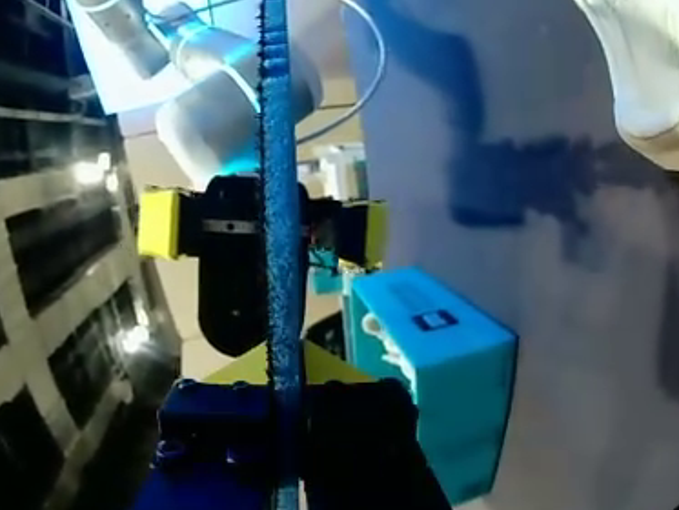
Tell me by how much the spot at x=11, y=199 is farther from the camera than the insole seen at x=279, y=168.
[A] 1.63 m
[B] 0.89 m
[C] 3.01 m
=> [C]
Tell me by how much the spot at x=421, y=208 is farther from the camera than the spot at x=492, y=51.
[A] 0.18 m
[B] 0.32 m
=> [B]
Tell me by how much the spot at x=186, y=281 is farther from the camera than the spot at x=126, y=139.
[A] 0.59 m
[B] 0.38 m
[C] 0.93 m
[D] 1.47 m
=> [A]
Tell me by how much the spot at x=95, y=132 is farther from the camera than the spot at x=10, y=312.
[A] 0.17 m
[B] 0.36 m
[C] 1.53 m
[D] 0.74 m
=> [C]
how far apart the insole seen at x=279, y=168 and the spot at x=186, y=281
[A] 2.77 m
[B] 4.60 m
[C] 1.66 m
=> [A]
